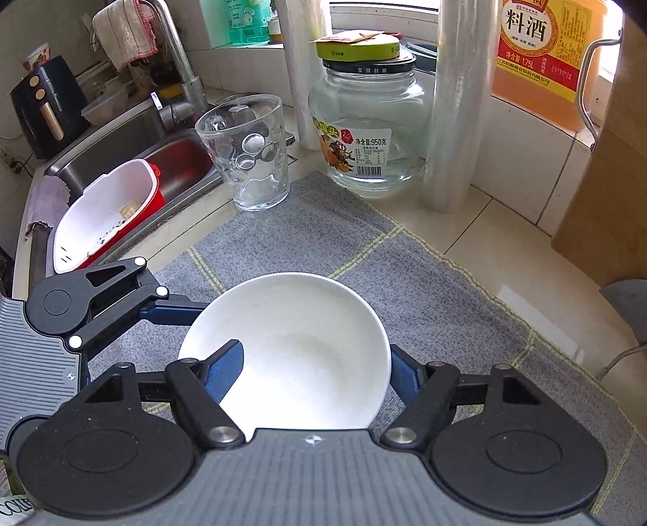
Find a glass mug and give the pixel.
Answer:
(247, 154)

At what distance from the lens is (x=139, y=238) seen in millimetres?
295

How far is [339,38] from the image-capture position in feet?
0.615

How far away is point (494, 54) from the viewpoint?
0.463 ft

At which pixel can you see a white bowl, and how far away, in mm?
(307,348), 162 mm

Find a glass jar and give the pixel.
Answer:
(368,134)

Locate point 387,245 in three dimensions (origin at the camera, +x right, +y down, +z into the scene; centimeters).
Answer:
(6.1, -2.6, 24.1)

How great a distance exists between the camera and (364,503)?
0.126 ft

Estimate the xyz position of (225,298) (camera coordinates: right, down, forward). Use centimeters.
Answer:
(-4.7, 1.1, 15.7)

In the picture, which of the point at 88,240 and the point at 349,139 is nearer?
the point at 349,139

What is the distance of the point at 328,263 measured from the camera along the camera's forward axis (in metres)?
0.244

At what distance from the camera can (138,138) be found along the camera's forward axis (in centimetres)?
68.0

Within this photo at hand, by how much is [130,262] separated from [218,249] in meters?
0.106

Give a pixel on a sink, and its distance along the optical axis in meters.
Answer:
(185, 156), 0.439 meters

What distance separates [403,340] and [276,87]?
0.453 meters

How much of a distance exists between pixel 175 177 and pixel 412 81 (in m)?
0.385

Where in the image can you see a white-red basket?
(109, 211)

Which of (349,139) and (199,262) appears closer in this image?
(349,139)

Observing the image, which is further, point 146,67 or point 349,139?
point 146,67

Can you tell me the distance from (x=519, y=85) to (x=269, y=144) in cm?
23.2

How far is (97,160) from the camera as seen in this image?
25.00 inches

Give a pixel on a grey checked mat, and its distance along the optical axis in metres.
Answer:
(445, 308), 0.207 metres

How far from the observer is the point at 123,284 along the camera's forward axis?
0.155 meters
